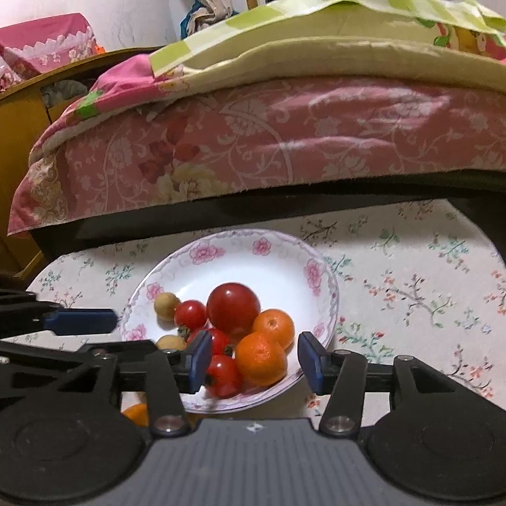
Prompt: Printed on a clear overhead transparency and flipped over, which side of the tan round fruit at (166, 303) would the orange at (261, 357) show up on, left or right?
Response: Left

Prompt: Switching this landscape shot to portrait by rotating it 90 degrees to the left, is the orange at (261, 357) below or above the tan round fruit at (166, 303)?
Response: Above

